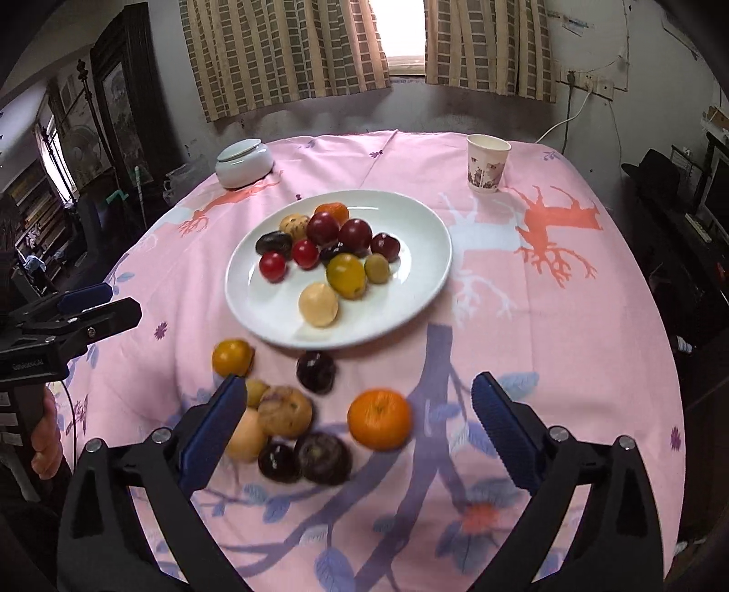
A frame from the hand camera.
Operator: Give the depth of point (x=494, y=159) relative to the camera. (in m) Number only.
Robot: 0.345
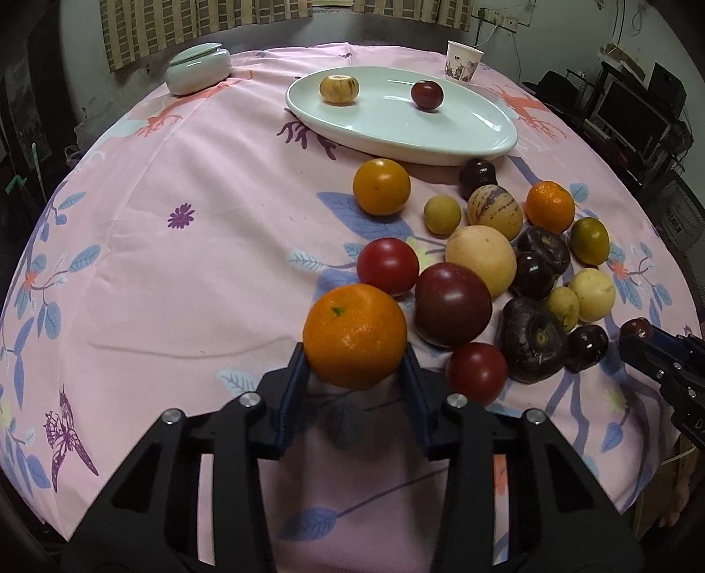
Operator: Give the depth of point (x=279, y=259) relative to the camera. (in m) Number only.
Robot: 0.156
